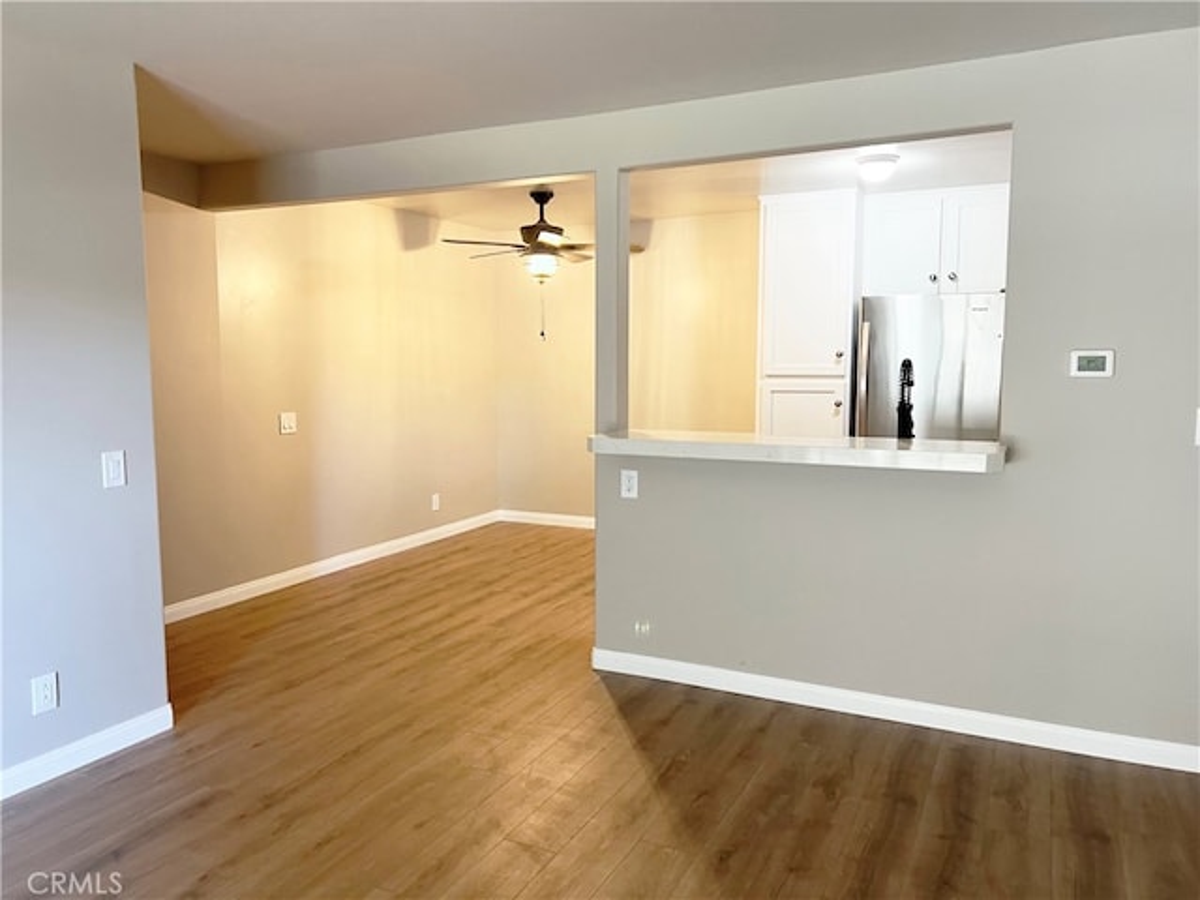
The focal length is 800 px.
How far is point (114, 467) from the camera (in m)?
2.79
